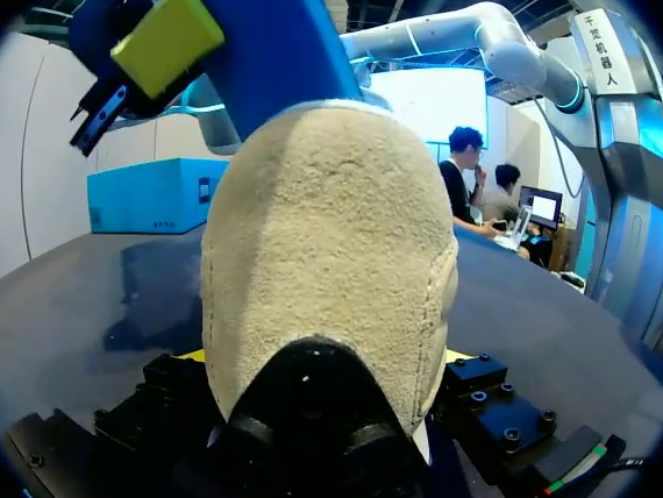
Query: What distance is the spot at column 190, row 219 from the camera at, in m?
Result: 0.416 m
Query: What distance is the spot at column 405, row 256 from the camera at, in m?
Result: 0.059 m
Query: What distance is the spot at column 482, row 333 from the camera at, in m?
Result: 0.165 m
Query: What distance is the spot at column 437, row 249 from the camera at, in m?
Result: 0.062 m
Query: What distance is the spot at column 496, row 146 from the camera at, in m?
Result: 1.917 m
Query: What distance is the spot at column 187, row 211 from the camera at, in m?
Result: 0.406 m
